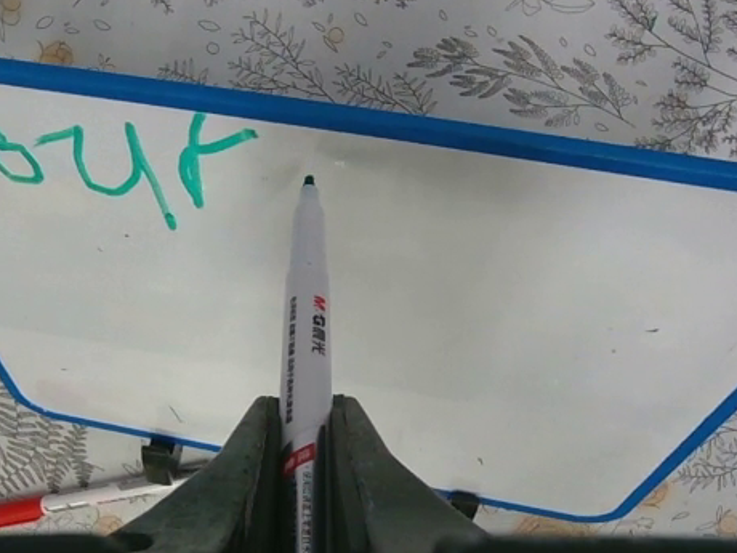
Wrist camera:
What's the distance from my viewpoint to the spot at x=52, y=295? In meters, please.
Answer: I'd say 0.257 meters.
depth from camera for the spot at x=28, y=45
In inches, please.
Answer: Roughly 13.9 inches.
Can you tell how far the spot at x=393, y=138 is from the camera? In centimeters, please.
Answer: 17.9 centimeters from the camera.
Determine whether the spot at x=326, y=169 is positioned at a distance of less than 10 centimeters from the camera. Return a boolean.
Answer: False
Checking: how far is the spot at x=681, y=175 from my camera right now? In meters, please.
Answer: Its depth is about 0.177 meters.
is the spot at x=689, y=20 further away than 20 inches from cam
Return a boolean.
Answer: False
